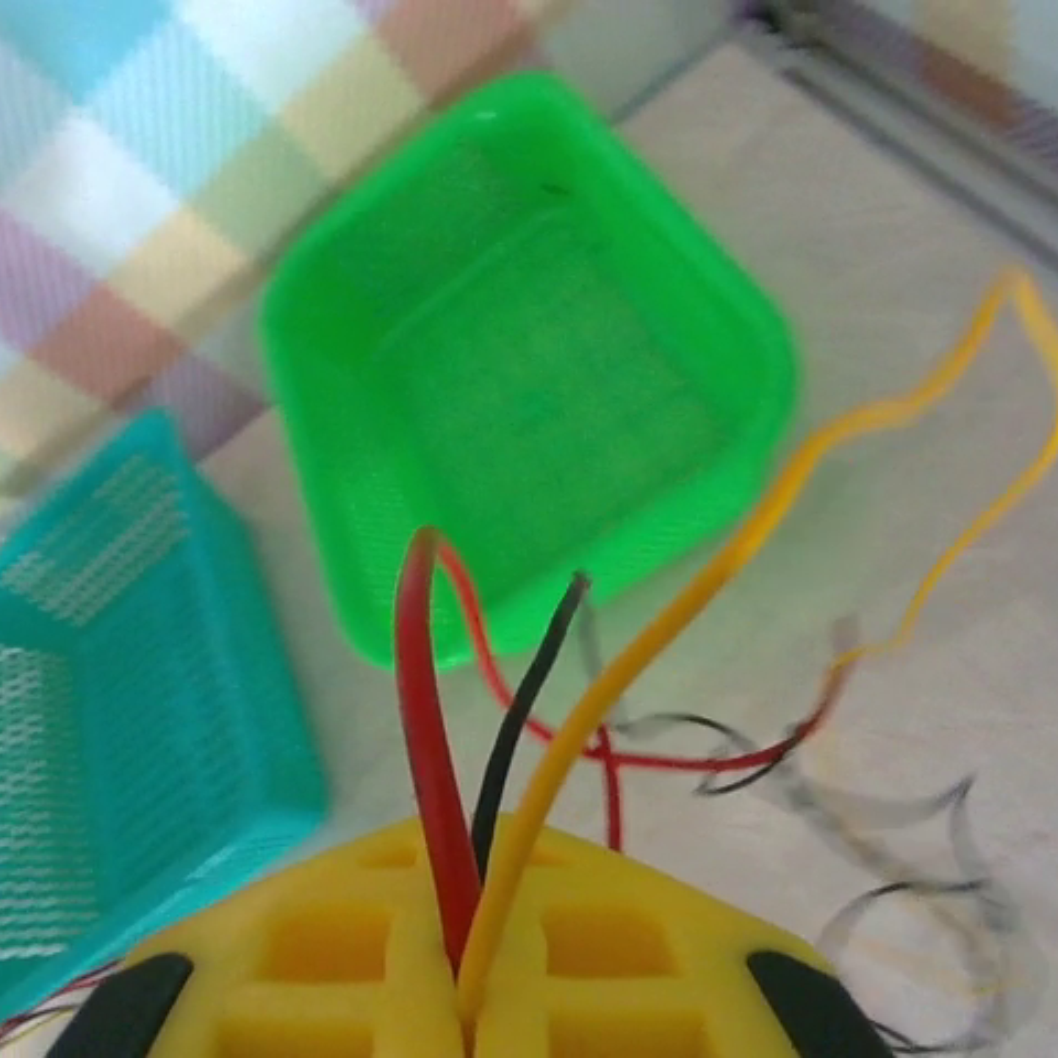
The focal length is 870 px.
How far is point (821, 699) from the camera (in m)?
0.405
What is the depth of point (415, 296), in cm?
66.8
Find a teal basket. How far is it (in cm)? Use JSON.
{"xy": [135, 761], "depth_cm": 64.1}
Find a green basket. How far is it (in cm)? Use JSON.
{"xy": [521, 362], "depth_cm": 59.1}
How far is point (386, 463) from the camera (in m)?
0.591
